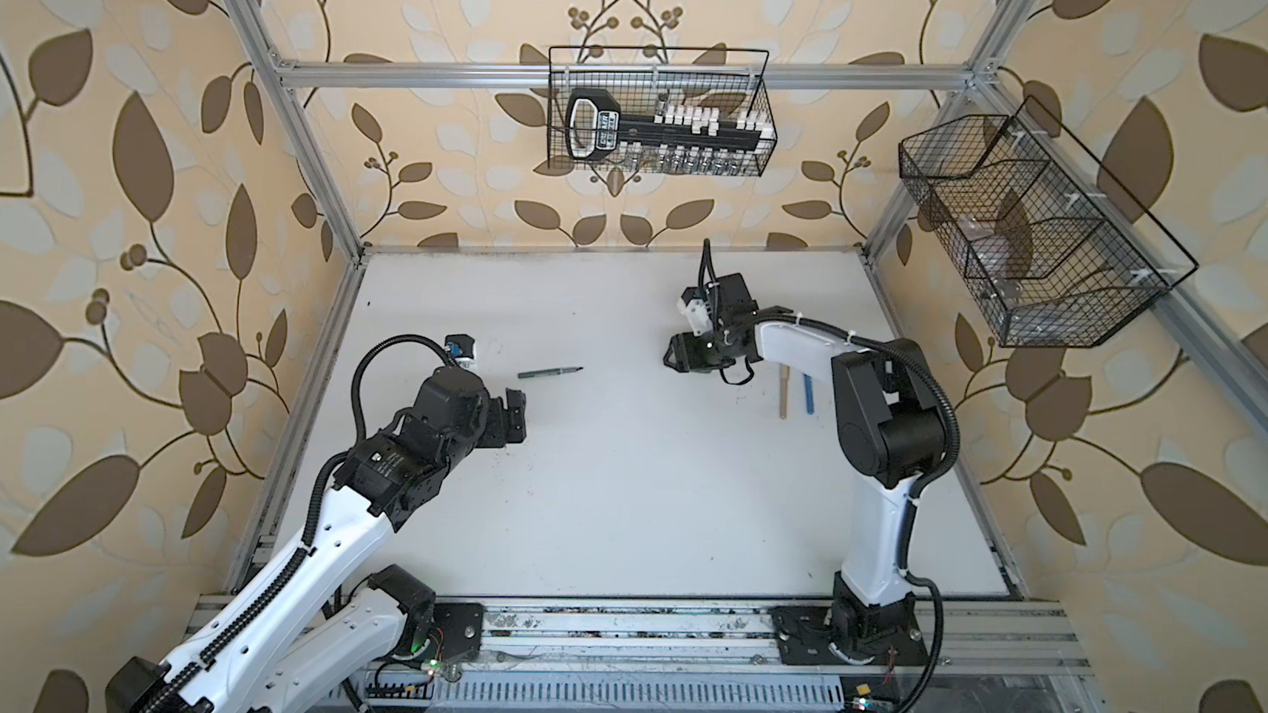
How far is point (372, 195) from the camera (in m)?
1.15
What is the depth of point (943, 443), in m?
0.55
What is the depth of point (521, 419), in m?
0.70
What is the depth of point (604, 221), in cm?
120.1
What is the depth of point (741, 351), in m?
0.77
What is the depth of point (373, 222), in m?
1.22
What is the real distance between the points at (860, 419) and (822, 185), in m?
0.71
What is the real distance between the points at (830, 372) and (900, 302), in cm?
74.6
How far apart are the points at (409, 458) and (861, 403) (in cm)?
45.5
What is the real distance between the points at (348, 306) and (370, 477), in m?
0.71
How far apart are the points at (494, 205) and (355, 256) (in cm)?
35.7
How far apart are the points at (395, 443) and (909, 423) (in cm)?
52.8
